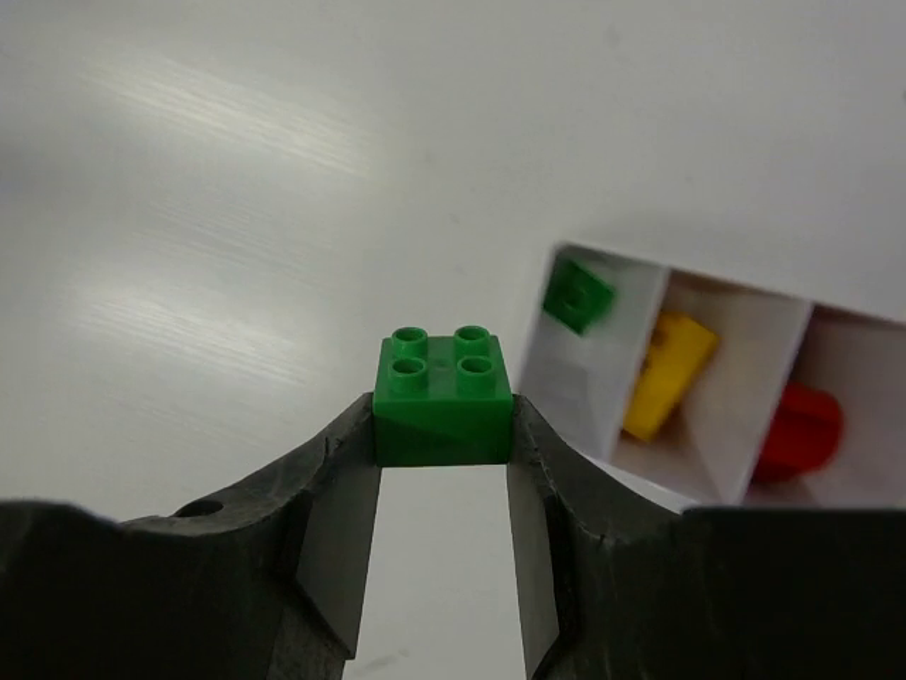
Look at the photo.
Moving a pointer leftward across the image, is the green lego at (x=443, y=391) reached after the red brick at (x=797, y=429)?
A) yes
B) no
A

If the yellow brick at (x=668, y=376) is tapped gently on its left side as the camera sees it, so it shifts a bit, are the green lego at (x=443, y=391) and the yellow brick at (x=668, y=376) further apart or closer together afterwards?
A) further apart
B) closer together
A

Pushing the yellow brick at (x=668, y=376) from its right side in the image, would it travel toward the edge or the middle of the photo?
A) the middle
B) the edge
A

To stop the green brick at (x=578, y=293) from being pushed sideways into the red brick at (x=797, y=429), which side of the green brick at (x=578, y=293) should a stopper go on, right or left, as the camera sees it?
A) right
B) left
A

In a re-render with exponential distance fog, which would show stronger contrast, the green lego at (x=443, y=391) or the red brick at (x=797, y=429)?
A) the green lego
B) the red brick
A

